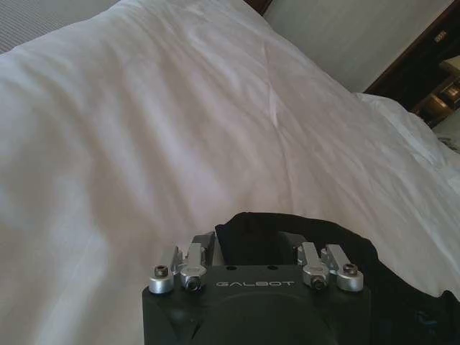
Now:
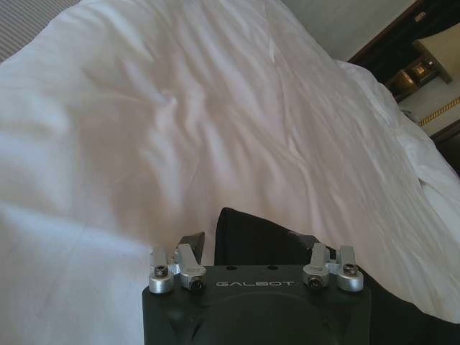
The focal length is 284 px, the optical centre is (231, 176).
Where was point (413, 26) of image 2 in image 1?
[435, 46]
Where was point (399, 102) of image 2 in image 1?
[433, 128]
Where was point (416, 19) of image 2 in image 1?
[436, 40]
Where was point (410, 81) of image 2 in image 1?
[443, 105]
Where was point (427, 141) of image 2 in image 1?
out of view
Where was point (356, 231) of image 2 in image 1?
out of view
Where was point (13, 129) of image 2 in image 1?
out of view
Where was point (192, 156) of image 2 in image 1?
out of view
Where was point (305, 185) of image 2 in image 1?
out of view
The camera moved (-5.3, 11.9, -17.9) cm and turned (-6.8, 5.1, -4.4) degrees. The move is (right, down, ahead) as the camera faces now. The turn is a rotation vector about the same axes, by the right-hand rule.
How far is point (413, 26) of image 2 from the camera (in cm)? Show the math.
In image 1: (435, 46)
Lens distortion: small
Corrected for the turn = (435, 46) rotated by (6.8, -5.1, 4.4) degrees = (420, 28)
Parallax in x = 420 - 413 = 7 px, too small to triangulate
Depth ~ 306.4 cm
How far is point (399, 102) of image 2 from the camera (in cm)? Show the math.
In image 1: (433, 128)
Lens distortion: small
Corrected for the turn = (433, 128) rotated by (6.8, -5.1, 4.4) degrees = (405, 111)
Parallax in y = 111 - 102 = 9 px, too small to triangulate
Depth ~ 258.0 cm
